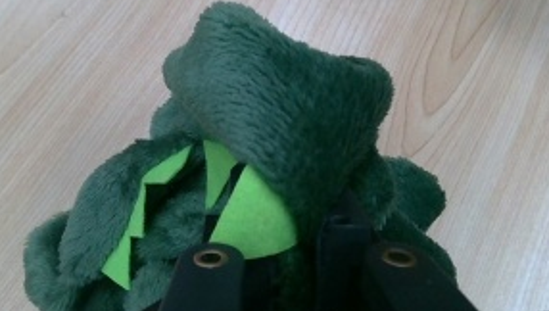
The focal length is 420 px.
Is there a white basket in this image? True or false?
False.

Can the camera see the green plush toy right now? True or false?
True.

